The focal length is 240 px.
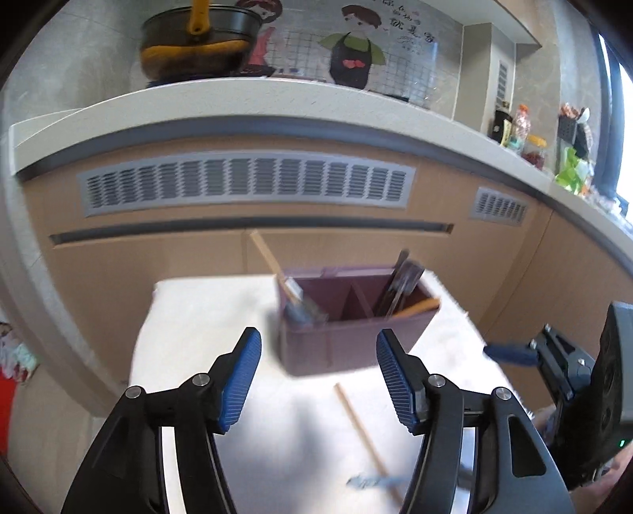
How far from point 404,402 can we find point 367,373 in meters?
0.24

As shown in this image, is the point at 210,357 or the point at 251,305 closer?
the point at 210,357

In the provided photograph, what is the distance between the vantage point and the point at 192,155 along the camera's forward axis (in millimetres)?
289

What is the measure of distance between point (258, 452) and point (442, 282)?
57.5 centimetres

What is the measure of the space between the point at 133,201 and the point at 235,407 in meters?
0.38

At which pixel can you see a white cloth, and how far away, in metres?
(206, 316), 0.338 metres

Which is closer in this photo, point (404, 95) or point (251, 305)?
point (251, 305)

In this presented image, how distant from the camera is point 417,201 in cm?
42.4

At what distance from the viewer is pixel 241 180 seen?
0.33m

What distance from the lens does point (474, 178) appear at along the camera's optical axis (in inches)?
16.60

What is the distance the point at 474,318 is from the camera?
0.78 meters

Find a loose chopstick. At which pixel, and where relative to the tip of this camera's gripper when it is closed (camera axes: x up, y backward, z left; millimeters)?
[361, 428], offset (-149, -101, -50)

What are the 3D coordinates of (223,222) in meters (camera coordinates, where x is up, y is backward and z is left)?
(0.074, -0.372, 0.153)

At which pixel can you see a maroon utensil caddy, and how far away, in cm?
(347,344), 24.9 cm

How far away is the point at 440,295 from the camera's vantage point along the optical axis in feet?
1.44

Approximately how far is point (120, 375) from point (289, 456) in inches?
27.37

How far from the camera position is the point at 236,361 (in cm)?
8.8

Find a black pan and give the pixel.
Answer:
[197, 43]

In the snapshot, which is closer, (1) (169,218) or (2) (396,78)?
(1) (169,218)

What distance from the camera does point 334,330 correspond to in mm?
228

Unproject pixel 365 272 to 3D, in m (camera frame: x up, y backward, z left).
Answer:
(-0.006, -0.304, -0.061)

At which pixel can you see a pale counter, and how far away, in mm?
(277, 98), 255 mm
